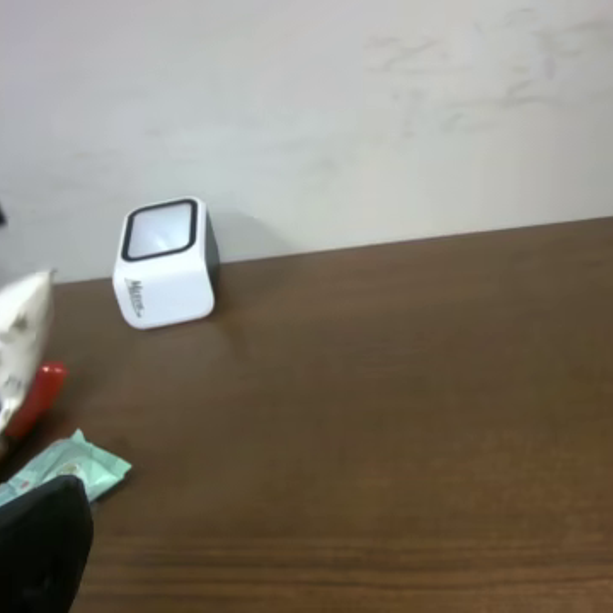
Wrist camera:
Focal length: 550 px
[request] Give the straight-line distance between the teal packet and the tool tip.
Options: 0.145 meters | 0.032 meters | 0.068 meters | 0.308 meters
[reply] 0.308 meters
